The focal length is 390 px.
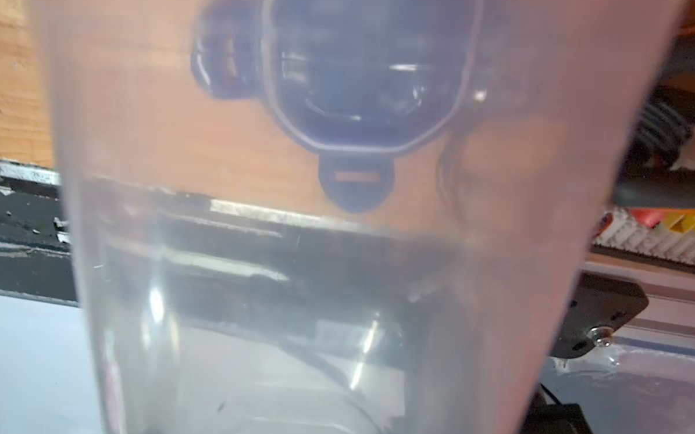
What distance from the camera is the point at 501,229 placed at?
205 mm

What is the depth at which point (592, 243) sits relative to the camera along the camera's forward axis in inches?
8.55

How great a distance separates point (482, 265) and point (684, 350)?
17.5 centimetres

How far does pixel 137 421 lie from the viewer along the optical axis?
0.204 m

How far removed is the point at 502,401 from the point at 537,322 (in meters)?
0.041

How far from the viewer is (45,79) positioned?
153mm

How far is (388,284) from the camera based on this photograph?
0.681 feet

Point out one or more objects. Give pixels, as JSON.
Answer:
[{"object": "clear tub", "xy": [351, 307]}]

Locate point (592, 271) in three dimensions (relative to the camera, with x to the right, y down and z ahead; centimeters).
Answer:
(12.8, 2.7, 22.8)

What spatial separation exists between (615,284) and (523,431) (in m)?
0.123

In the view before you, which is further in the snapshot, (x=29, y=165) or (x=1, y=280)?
(x=1, y=280)

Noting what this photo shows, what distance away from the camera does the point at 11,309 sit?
0.895 feet

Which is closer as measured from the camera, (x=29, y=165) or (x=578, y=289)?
(x=29, y=165)

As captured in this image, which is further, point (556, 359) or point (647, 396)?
point (647, 396)

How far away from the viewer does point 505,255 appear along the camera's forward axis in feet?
0.690

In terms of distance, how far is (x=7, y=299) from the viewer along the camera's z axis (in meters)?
0.263

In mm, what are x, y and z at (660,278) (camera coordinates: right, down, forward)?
(161, 30, 228)

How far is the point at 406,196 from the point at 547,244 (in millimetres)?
81
